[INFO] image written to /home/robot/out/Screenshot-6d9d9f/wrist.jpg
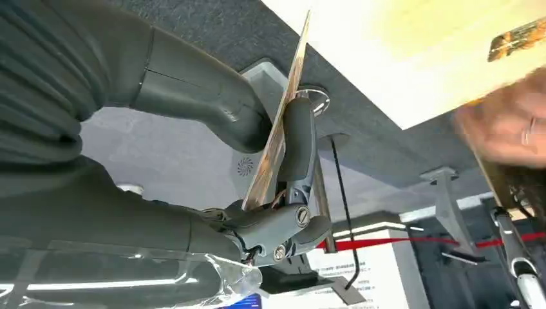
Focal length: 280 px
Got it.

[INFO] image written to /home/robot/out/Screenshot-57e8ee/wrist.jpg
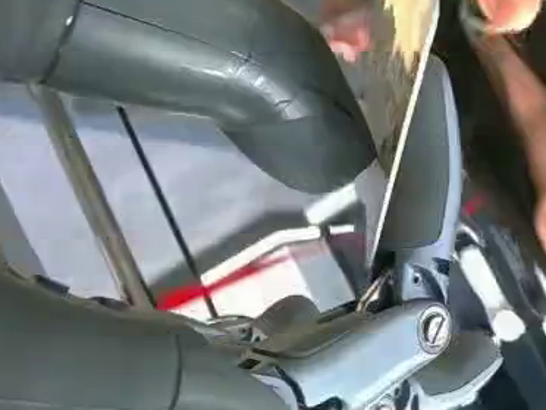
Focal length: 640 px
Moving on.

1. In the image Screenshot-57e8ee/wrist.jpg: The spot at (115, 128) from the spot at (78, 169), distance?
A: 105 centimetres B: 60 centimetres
A
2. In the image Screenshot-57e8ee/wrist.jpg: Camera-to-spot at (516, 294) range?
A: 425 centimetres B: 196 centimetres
B
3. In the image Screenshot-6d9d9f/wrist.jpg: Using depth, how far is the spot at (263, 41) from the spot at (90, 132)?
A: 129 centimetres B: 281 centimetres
A
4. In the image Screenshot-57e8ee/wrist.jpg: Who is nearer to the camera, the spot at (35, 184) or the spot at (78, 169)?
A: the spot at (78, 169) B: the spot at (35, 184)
A
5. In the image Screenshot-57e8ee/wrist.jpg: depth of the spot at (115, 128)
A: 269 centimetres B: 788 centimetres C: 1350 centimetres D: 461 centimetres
A
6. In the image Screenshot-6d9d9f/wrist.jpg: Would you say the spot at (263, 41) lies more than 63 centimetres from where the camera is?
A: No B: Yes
B
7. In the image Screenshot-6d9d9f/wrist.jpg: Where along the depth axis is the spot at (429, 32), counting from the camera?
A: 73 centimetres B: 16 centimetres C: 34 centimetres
C
